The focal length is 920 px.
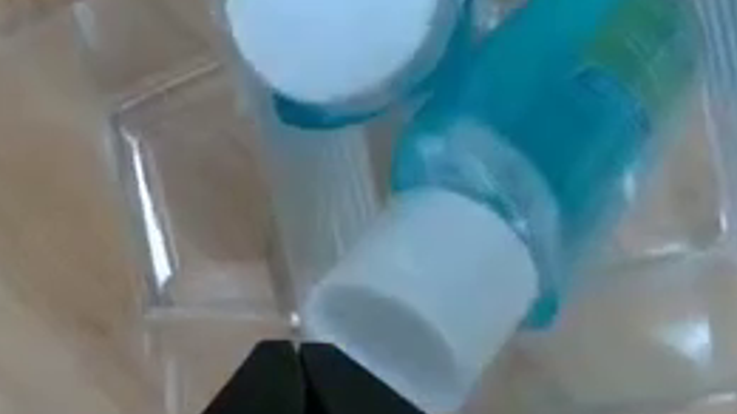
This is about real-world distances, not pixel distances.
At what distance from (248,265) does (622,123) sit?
91mm

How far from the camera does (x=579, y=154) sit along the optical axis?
13.0cm

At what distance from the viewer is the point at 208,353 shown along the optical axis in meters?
0.204

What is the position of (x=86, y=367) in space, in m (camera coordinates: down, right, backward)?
(0.038, -0.067, -0.209)

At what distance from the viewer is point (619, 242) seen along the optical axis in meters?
0.190

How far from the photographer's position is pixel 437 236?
0.374 feet

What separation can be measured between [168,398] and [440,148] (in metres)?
0.114

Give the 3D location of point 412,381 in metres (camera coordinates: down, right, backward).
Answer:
(0.021, 0.005, -0.111)

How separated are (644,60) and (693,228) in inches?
2.00

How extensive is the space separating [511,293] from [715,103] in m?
0.088

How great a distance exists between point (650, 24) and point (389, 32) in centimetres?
7.2

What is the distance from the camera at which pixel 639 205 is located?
18.9 centimetres

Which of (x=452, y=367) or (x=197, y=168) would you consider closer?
(x=452, y=367)

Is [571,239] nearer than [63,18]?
Yes

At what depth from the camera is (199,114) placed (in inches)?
7.86

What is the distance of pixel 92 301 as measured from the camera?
0.207 metres

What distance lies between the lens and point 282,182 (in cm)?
19.7

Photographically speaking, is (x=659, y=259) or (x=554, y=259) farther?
(x=659, y=259)

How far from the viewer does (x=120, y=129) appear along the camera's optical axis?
0.665 feet

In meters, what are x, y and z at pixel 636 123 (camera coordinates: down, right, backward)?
(-0.012, 0.038, -0.142)

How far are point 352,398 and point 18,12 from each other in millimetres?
154
